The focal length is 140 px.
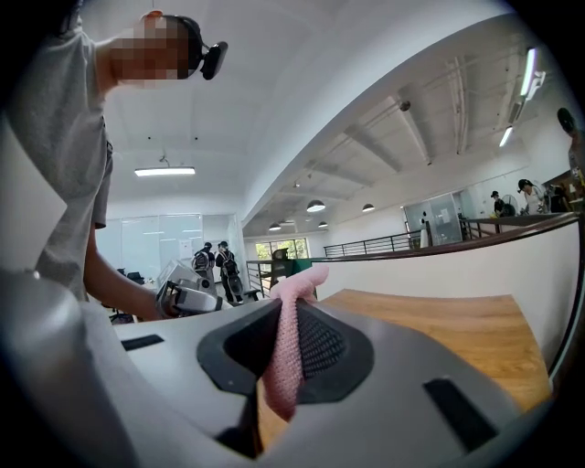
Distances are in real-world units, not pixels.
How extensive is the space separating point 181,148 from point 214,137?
0.86 m

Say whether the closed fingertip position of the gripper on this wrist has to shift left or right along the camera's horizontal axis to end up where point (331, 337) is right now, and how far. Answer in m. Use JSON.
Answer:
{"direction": "right", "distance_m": 0.029}

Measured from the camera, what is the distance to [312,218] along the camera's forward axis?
6426mm

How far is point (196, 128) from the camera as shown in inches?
81.56

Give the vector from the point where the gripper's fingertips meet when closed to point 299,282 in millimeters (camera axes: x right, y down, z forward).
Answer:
(13, -10, 6)

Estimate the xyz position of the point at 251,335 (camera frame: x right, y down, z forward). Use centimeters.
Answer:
(-2.3, 5.9, 6.6)

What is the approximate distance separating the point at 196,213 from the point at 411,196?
724.7cm

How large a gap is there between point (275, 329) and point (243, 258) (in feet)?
12.31

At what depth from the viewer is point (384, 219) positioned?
519.4 cm

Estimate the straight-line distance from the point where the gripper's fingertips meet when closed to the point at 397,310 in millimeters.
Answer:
713

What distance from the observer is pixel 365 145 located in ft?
10.65

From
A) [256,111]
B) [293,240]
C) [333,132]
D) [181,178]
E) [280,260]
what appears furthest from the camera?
[293,240]

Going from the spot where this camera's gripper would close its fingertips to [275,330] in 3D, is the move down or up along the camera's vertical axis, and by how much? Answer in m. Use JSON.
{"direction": "down", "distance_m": 0.020}

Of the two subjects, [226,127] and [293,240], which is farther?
[293,240]

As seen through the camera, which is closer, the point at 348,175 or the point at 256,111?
the point at 256,111

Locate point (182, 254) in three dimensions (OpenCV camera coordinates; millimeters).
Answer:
(-2597, 532, 2740)

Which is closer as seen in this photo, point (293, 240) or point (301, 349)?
point (301, 349)

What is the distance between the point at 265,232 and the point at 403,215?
18.556 ft

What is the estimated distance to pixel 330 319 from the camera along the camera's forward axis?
3.03 inches

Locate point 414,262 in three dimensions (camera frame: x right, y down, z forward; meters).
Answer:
(0.642, 0.161, 0.575)

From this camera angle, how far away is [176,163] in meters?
2.69

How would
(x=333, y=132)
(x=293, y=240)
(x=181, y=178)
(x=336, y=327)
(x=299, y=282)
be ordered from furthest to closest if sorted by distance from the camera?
1. (x=293, y=240)
2. (x=181, y=178)
3. (x=333, y=132)
4. (x=299, y=282)
5. (x=336, y=327)

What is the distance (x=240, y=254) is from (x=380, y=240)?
17.991 ft

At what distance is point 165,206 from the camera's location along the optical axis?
257.0 centimetres

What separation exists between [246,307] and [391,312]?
28.55 inches

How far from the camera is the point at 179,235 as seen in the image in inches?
108.21

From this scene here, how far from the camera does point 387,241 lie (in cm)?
516.2
